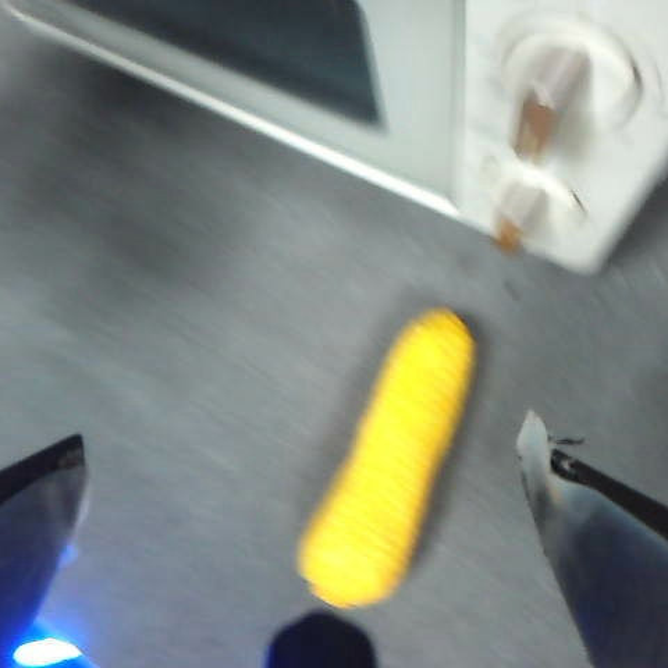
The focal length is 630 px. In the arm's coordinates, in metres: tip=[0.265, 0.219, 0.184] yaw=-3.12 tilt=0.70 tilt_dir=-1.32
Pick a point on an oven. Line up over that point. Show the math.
Oven: at (523, 84)
Where the gripper would land: (370, 493)
Gap right in the image ≈ 0.052 m
Gap up in the image ≈ 0.091 m
Image right, in the arm's axes = (cos(yaw), sin(yaw)) = (cos(-3.12), sin(-3.12)) = (-1.000, -0.022)
Image up, in the arm's axes = (-sin(yaw), cos(yaw)) = (0.022, -1.000)
Move = gap right · image right + gap up · image up = 0.052 · (-1.000, -0.022) + 0.091 · (0.022, -1.000) = (-0.050, -0.092) m
Target = tip + move = (0.265, 0.219) + (-0.050, -0.092) = (0.215, 0.127) m
Length of the move = √((-0.050)² + (-0.092)²) = 0.105 m
Lined up before the move (within 0.02 m)? 0.105 ≥ 0.02, so no
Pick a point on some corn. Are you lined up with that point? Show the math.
Corn: at (391, 461)
Where the gripper would land: (370, 493)
Gap right in the image ≈ 0.010 m
Gap up in the image ≈ 0.014 m
Image right, in the arm's axes = (cos(yaw), sin(yaw)) = (cos(-3.12), sin(-3.12)) = (-1.000, -0.022)
Image up, in the arm's axes = (-sin(yaw), cos(yaw)) = (0.022, -1.000)
Move = gap right · image right + gap up · image up = 0.010 · (-1.000, -0.022) + 0.014 · (0.022, -1.000) = (-0.010, -0.014) m
Target = tip + move = (0.265, 0.219) + (-0.010, -0.014) = (0.255, 0.205) m
Length of the move = √((-0.010)² + (-0.014)²) = 0.017 m
Lined up (within 0.02 m)? 0.017 < 0.02, so yes
